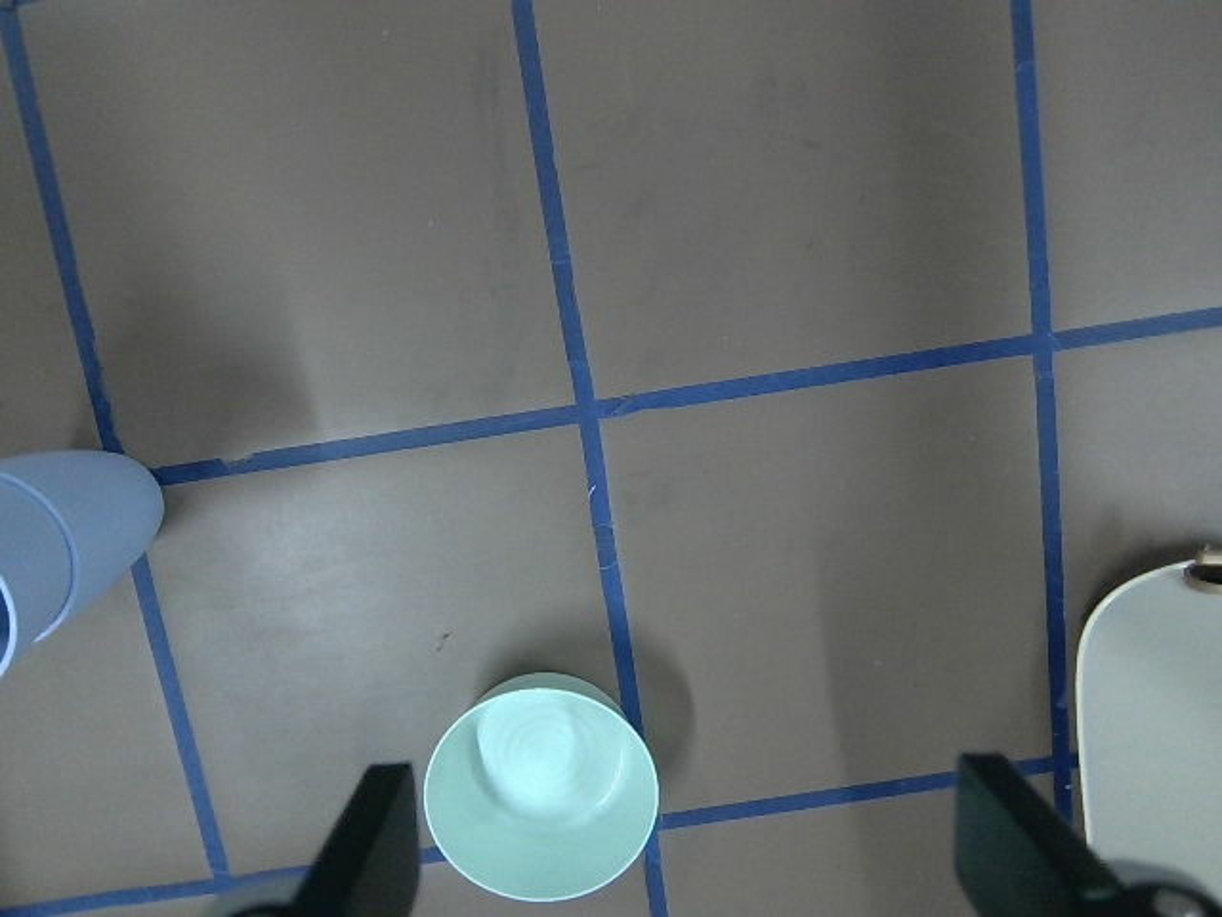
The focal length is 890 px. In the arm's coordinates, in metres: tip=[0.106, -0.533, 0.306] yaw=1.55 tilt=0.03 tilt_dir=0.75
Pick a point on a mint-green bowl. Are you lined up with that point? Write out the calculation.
Mint-green bowl: pixel (541, 782)
Spot straight below the gripper: (630, 498)
Gap right in the picture ~ -0.054 m
Gap up in the picture ~ -0.161 m
Picture right, in the arm's axes = (cos(yaw), sin(yaw)) = (cos(1.55), sin(1.55)) = (0.021, 1.000)
Picture up, in the arm's axes = (-sin(yaw), cos(yaw)) = (-1.000, 0.021)
Move = gap right * picture right + gap up * picture up = -0.054 * (0.021, 1.000) + (-0.161) * (-1.000, 0.021) = (0.160, -0.057) m
Target = tip + move = (0.106, -0.533) + (0.160, -0.057) = (0.266, -0.590) m
Distance to move = sqrt(0.160**2 + (-0.057)**2) = 0.170 m
Lined up (within 0.02 m)? 0.170 >= 0.02, so no
